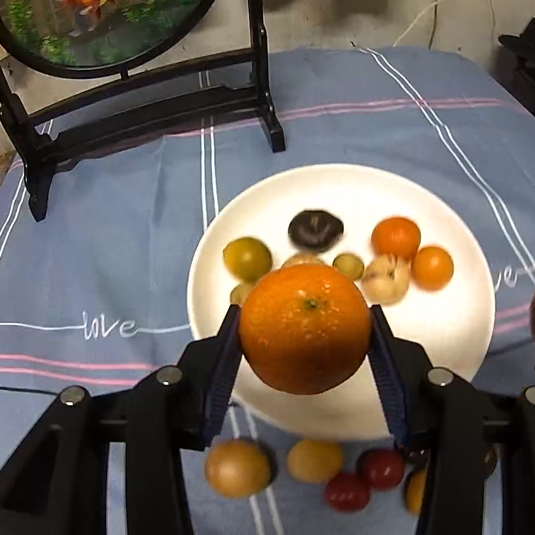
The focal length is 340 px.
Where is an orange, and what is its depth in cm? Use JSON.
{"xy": [305, 328], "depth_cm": 9.5}
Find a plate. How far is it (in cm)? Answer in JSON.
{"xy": [462, 317], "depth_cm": 25.7}
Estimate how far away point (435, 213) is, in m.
0.311
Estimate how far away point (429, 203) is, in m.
0.314
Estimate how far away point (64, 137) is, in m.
0.364
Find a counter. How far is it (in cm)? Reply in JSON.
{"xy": [96, 230], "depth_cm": 32.6}
